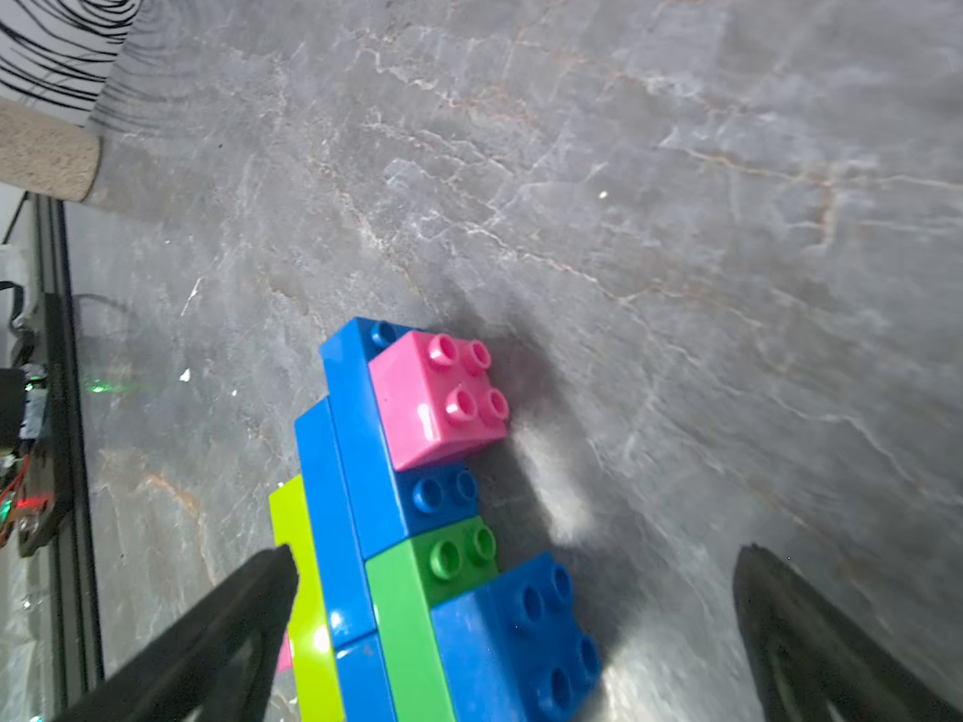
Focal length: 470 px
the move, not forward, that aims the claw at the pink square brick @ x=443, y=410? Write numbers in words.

Twenty-one millimetres left, nine millimetres up.

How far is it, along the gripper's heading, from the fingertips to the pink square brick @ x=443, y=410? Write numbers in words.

Thirty-eight millimetres.

